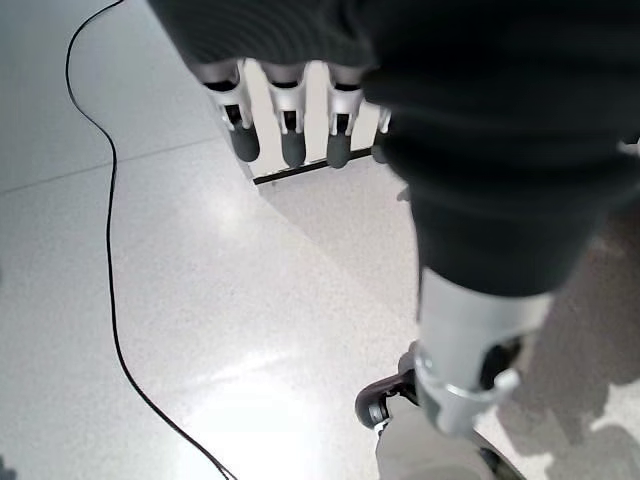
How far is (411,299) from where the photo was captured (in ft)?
1.852

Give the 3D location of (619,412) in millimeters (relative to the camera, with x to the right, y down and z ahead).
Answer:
(473, 233, 477)

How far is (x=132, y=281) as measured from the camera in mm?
630

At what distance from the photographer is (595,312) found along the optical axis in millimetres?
528

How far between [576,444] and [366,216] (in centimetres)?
50.0

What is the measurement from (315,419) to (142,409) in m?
0.310

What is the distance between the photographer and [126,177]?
0.716 m

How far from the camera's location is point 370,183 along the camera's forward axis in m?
0.650

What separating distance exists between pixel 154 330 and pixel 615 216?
0.892 m

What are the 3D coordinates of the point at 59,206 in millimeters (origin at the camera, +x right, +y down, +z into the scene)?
(-582, -128, 708)

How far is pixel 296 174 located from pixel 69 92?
0.677 m

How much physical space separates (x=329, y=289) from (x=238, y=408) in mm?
263

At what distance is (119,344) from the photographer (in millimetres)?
593

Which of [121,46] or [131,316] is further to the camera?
[121,46]

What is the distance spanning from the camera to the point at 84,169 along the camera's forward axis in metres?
0.736

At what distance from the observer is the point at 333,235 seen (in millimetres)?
619

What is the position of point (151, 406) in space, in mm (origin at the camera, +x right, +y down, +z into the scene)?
(-292, 256, 552)

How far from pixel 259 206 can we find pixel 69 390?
1.637 feet

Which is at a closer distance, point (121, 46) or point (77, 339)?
point (77, 339)

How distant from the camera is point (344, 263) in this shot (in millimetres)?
598
